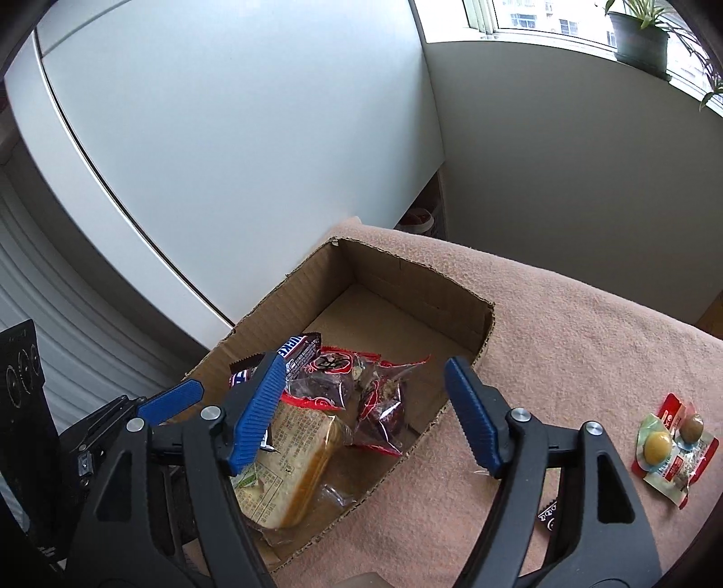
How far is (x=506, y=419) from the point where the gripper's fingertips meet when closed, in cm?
7.3

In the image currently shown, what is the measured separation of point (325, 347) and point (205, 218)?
174 mm

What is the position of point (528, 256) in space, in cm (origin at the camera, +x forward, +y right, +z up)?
(71.6, 49.0, 8.5)

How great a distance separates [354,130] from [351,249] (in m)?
0.231

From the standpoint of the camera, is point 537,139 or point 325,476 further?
point 537,139

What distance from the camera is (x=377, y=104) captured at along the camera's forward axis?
394 mm

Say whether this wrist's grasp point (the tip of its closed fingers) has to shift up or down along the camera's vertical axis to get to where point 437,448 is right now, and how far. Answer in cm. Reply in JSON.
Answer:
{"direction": "down", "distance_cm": 8.4}

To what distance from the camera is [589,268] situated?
58.9 centimetres

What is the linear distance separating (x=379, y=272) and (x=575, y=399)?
206 millimetres

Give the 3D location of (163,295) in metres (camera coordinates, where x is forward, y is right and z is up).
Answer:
(0.216, -0.190, -0.010)

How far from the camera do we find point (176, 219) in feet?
0.706

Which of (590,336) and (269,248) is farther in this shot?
(269,248)

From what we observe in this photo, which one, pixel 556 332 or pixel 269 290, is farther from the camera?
pixel 269 290

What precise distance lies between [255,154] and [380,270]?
7.33 inches

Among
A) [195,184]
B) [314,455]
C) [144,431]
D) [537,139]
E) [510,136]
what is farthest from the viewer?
[510,136]

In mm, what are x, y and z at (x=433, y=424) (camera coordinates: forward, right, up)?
(134, 38, -76)

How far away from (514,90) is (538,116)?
0.245 feet

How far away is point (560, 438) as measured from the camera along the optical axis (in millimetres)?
61

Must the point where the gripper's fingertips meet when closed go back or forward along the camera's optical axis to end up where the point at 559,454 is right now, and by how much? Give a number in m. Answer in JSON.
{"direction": "back", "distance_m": 0.073}

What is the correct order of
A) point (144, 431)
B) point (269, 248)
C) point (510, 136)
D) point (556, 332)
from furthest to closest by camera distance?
1. point (510, 136)
2. point (269, 248)
3. point (556, 332)
4. point (144, 431)

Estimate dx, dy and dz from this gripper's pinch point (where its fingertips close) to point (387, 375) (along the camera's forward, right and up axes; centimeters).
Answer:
(5.5, 1.6, -2.6)

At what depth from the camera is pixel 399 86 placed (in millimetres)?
421

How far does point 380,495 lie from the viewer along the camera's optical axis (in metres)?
0.161

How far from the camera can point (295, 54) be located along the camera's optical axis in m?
0.246

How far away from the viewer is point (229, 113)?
0.220 meters

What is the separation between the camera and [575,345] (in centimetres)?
18.4

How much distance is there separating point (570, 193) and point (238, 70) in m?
0.686
